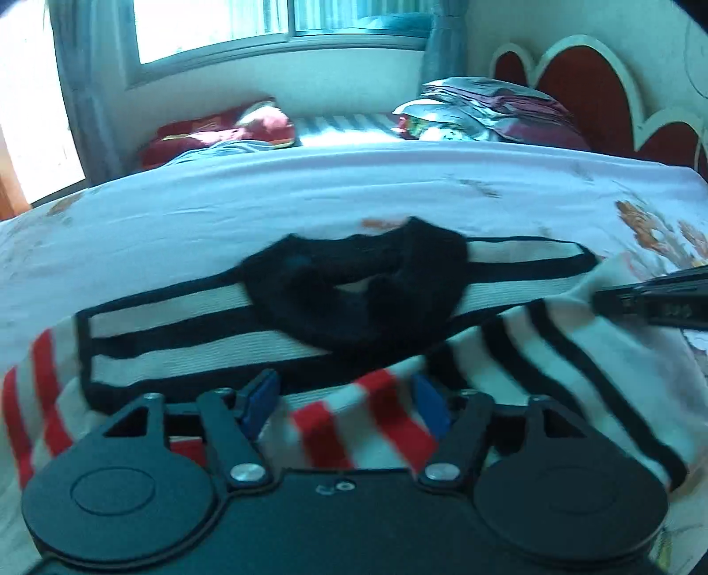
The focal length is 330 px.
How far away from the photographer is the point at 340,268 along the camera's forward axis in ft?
0.69

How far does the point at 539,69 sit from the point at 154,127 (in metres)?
1.94

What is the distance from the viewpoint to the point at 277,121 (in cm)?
112.5

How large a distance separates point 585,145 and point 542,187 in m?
0.86

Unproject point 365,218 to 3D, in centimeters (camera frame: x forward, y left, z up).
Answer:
(26.1, -1.6, 6.5)

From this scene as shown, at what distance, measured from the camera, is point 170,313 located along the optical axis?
0.602 ft

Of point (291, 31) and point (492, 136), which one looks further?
point (291, 31)

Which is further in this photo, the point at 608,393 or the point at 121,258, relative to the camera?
the point at 121,258

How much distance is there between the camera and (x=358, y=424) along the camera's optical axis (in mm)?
134

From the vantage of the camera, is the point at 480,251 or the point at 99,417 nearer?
the point at 99,417

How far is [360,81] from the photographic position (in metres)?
1.45

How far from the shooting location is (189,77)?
4.000 feet

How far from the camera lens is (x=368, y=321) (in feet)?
0.60

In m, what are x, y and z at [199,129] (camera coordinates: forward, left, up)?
(1.205, 0.645, 0.746)

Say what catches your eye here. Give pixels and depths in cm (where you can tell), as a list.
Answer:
- red headboard (588, 89): 87.3 cm
- bed sheet (309, 194): 28.9 cm
- black collar (354, 288): 20.3 cm
- window (265, 26)
- small white knitted garment (186, 327): 17.7 cm

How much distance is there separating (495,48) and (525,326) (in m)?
2.00

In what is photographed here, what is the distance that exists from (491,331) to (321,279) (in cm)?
10.5

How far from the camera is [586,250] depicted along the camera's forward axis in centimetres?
22.5
